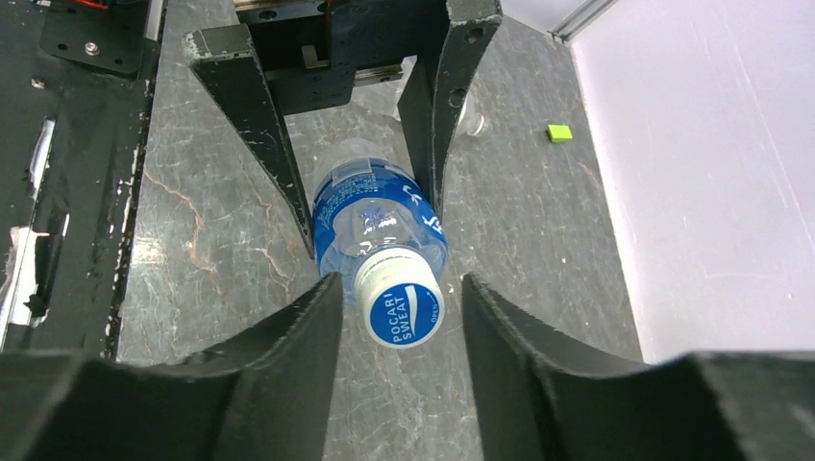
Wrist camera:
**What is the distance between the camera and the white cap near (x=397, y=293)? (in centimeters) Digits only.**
14.0

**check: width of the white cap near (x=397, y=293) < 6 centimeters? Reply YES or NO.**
YES

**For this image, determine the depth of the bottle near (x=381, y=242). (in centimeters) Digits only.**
16.6

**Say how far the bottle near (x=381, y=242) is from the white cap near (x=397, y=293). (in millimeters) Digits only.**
31

